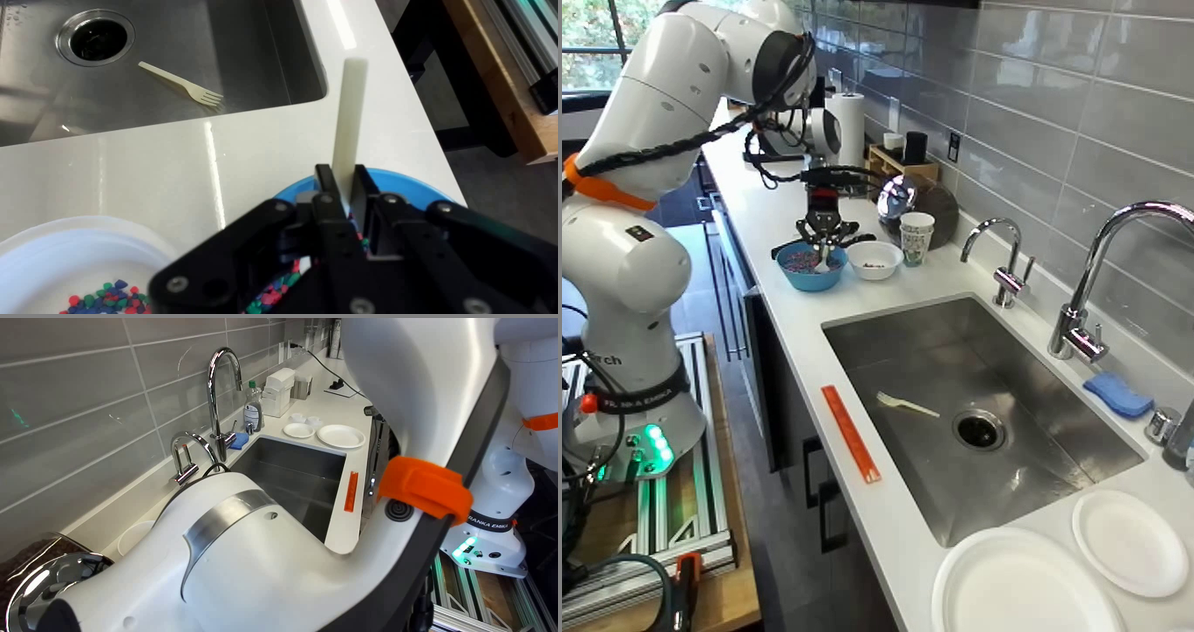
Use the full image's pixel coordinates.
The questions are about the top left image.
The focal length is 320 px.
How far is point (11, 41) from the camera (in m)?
0.50
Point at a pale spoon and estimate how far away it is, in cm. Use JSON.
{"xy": [351, 104], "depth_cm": 14.9}
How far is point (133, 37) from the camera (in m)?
0.52
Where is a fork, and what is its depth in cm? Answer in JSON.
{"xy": [187, 87], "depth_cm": 48.3}
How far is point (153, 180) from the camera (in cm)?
25.8
